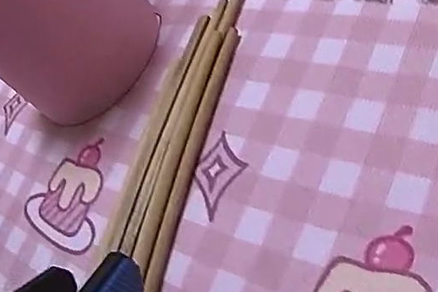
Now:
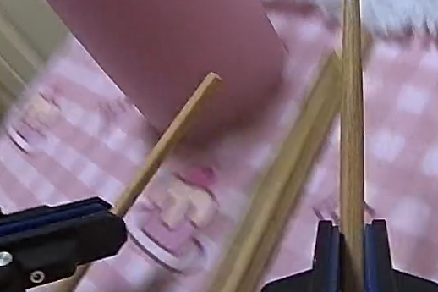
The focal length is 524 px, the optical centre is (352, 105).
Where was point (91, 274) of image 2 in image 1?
[2, 268]
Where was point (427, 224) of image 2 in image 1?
[295, 168]
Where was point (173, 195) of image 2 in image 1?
[66, 179]
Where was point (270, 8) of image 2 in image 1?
out of view
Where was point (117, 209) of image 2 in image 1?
moved
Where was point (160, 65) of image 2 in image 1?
[30, 51]
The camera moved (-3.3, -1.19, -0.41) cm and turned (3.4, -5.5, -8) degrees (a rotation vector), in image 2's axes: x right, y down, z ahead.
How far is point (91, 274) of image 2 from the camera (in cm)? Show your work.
Match in image 1: (2, 268)
Lens distortion: too large to triangulate
Depth: about 21.2 cm
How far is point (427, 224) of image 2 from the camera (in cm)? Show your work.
Match in image 1: (295, 168)
Lens distortion: small
Corrected for the turn = (295, 168) rotated by (-3.4, 5.5, 8) degrees = (335, 194)
Parallax in x = 335 - 427 = -92 px
Pixels from centre = 335 - 352 = -17 px
Depth = (focal length * move right - pixels from centre * move ahead) / parallax = (524 * (-3.3) - (-17) * (-0.41)) / (-92) = (-1729.2 - 6.97) / (-92) = -1736.17 / (-92) = 18.9 cm
